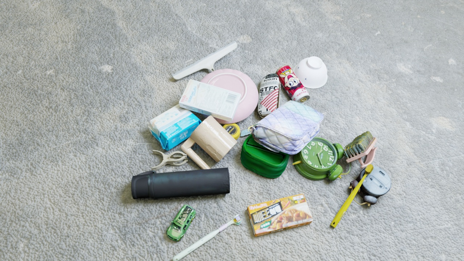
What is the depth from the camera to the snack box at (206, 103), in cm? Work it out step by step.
Edges: (183, 92), (236, 108)
Physical size across the line of sight ≈ 15.5 cm
Size in pixels = √((236 − 183)² + (108 − 92)²) = 55 px
Focal length ≈ 330 px
Distance from the camera = focal length × physical size ÷ size in pixels = 330 × 15.5 ÷ 55 = 93.0 cm
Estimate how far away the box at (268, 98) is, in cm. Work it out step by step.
Edges: (269, 74), (266, 115)
Physical size across the line of sight ≈ 13.1 cm
Size in pixels = √((269 − 266)² + (115 − 74)²) = 41 px
Distance from the camera = focal length × physical size ÷ size in pixels = 330 × 13.1 ÷ 41 = 105.4 cm
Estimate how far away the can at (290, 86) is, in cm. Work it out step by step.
Edges: (281, 67), (303, 102)
Physical size across the line of sight ≈ 13.3 cm
Size in pixels = √((303 − 281)² + (102 − 67)²) = 41 px
Distance from the camera = focal length × physical size ÷ size in pixels = 330 × 13.3 ÷ 41 = 107.0 cm
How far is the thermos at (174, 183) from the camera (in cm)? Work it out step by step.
Edges: (131, 185), (229, 181)
Physical size across the line of sight ≈ 25.4 cm
Size in pixels = √((229 − 131)² + (185 − 181)²) = 98 px
Distance from the camera = focal length × physical size ÷ size in pixels = 330 × 25.4 ÷ 98 = 85.5 cm
